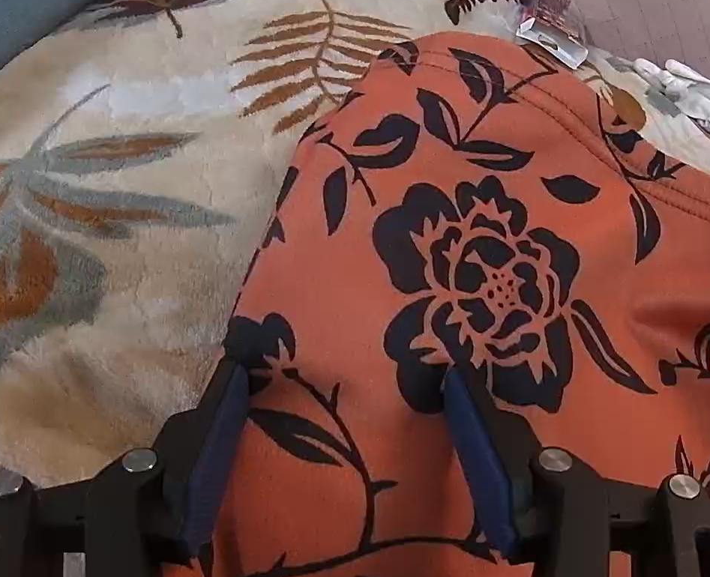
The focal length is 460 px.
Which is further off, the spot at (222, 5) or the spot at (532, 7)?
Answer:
the spot at (532, 7)
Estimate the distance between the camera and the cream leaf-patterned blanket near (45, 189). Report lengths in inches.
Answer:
6.0 in
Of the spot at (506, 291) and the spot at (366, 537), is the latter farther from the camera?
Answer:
no
